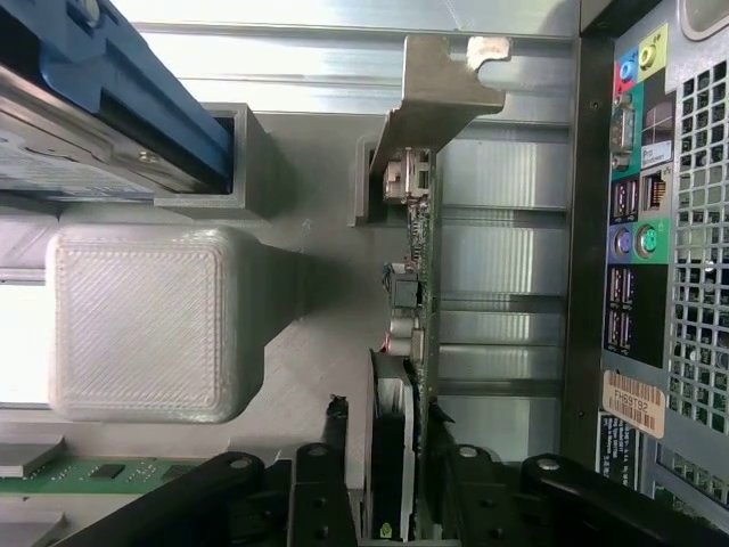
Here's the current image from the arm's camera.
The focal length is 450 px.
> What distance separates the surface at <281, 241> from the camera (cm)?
20.1 cm.
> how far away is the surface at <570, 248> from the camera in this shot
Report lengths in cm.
19.5 cm.
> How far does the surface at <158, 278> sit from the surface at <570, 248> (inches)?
7.1 in.
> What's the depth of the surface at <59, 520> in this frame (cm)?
19.9 cm.
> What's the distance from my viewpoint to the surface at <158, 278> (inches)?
2.4 in.
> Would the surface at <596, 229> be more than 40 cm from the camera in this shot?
No.
